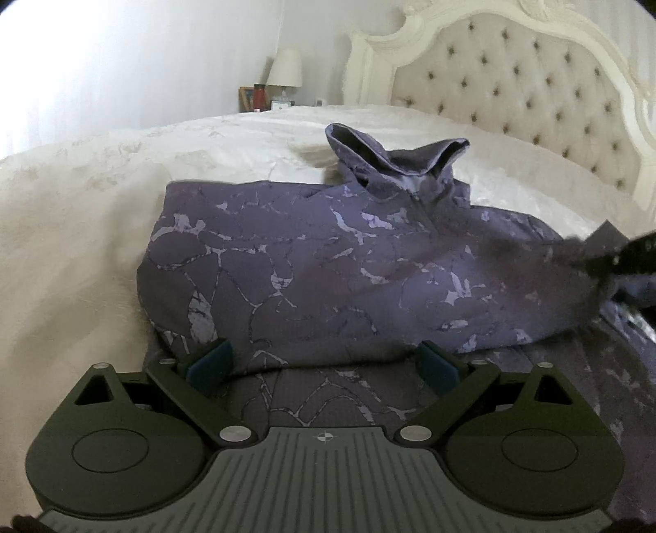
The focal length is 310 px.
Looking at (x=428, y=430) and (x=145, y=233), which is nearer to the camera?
(x=428, y=430)

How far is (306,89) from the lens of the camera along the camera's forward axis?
1.532 metres

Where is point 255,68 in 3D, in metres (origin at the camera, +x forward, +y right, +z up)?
(1.460, -0.436, 1.206)

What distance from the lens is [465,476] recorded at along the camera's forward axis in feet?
0.147

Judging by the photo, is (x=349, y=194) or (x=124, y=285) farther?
(x=349, y=194)

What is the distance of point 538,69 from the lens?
0.815m

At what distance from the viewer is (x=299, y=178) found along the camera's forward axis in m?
0.347

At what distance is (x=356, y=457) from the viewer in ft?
0.179

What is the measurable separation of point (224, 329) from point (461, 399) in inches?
4.28

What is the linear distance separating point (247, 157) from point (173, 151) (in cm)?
11.4

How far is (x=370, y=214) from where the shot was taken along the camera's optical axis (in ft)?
0.914

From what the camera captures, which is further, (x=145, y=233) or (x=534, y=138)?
(x=534, y=138)

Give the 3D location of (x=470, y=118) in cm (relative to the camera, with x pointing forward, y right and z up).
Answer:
(108.5, 60.3, 66.3)

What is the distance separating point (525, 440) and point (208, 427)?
73mm

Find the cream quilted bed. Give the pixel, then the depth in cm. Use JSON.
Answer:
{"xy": [103, 197], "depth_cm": 23.2}

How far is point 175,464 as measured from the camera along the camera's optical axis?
1.84 inches

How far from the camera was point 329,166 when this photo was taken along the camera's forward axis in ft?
1.332

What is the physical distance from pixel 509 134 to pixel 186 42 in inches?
62.46
